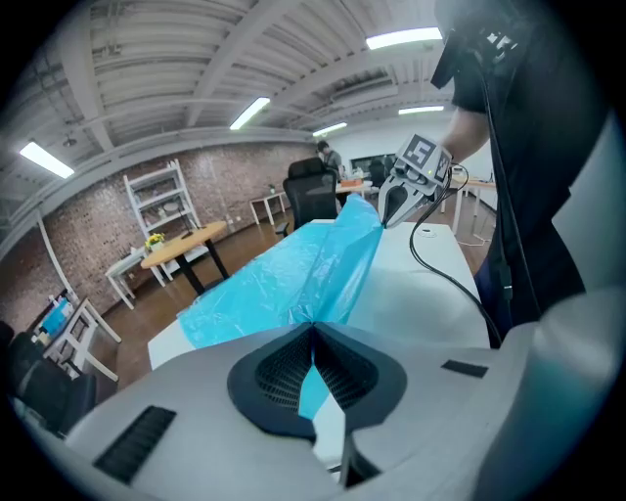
| the point at (x=329, y=139) or the point at (x=223, y=218) farther away | point at (x=329, y=139) |
| viewer distance to the point at (x=423, y=307) (meters) | 0.2 |
| larger camera distance the point at (x=337, y=147) or the point at (x=314, y=240) | point at (x=337, y=147) |
| distance from the point at (x=223, y=218) to the point at (x=337, y=147) (meters) | 5.1 |
| depth reading for the point at (x=412, y=154) (meters) | 0.2 |
| the point at (x=423, y=307) to the point at (x=314, y=240) straight line (meters) | 0.4 |
| the point at (x=329, y=139) distance from the point at (x=412, y=154) (meters) | 6.7 |
| depth reading for the point at (x=237, y=210) (meters) | 3.7 |
